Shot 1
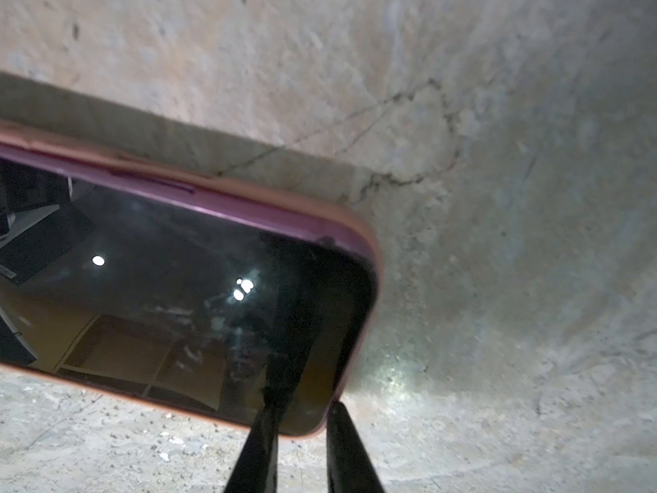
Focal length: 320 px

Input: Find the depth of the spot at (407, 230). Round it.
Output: 8cm
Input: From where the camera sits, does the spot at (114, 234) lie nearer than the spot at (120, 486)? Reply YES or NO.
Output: YES
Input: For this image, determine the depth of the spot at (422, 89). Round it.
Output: 7cm
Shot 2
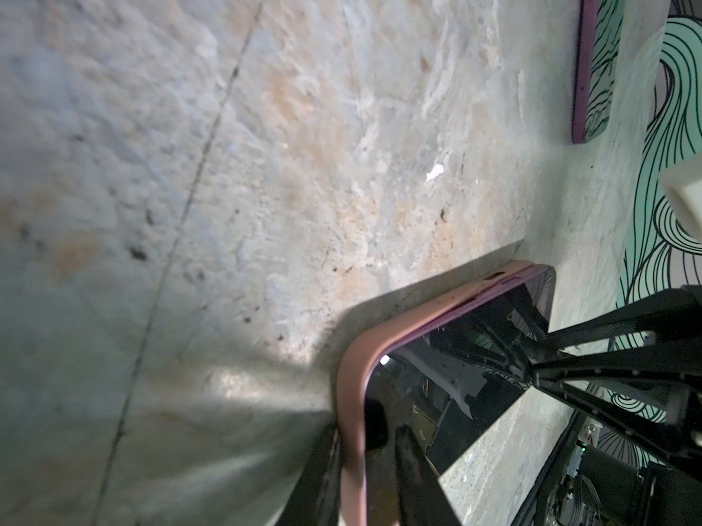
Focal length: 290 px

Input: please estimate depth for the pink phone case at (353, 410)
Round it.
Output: 8cm
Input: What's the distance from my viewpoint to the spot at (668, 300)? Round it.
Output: 15cm
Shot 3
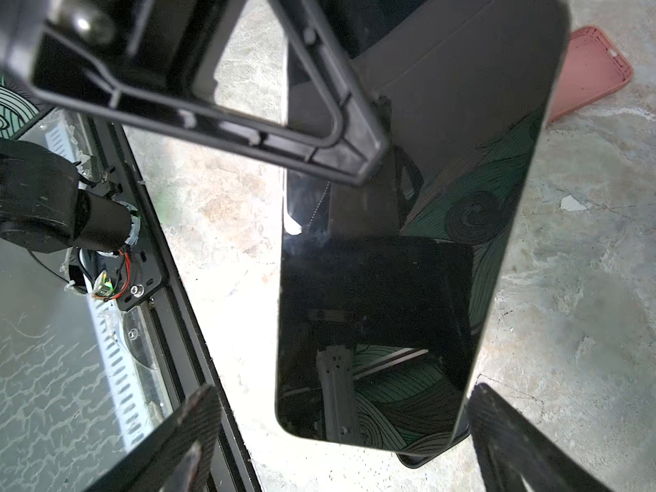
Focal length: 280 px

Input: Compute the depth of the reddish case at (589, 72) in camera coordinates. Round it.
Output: 27cm
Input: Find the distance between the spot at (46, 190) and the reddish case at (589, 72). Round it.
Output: 55cm
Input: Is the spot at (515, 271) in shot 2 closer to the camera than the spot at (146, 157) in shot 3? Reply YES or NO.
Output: YES
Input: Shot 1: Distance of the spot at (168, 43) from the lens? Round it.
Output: 6cm
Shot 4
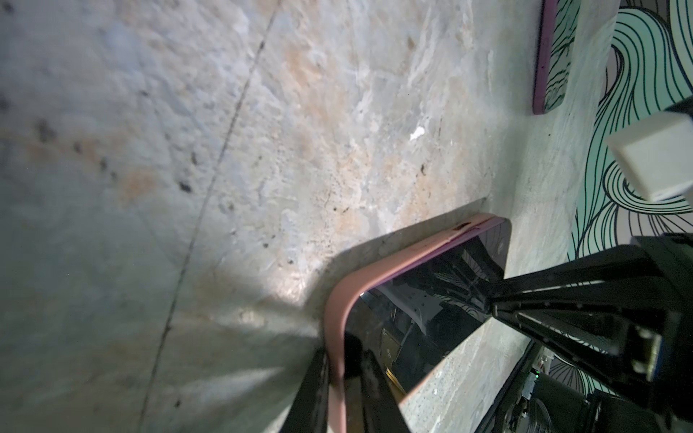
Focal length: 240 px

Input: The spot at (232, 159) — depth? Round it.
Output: 6cm
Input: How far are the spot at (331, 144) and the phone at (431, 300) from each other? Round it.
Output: 8cm
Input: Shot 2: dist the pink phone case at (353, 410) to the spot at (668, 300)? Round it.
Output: 19cm
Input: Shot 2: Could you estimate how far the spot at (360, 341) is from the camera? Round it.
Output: 9cm
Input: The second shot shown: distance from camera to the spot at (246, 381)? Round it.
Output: 7cm
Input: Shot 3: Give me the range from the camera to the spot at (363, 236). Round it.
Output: 9cm
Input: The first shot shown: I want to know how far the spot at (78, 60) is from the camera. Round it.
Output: 6cm
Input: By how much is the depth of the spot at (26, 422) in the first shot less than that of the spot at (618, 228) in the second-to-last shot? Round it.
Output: 12cm
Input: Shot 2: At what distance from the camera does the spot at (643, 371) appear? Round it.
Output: 13cm
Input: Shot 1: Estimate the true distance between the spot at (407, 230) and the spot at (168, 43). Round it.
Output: 7cm
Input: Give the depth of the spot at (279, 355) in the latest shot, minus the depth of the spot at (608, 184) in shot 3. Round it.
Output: -16cm
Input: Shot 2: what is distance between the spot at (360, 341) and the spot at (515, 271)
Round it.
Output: 10cm
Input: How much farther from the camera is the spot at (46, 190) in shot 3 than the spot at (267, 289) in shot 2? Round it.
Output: 20cm
